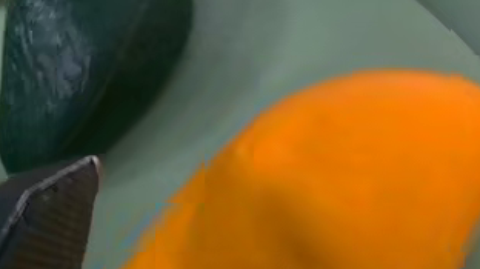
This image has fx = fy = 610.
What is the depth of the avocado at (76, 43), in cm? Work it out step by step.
Real size ≈ 5.2 cm
Endpoints: (5, 37), (181, 52)
Size in pixels = √((181 − 5)² + (52 − 37)²) = 177 px
Depth = focal length × real size ÷ size in pixels = 610 × 5.2 ÷ 177 = 17.9 cm
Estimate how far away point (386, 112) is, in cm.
12.0
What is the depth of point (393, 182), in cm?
11.6
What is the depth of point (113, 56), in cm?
17.1
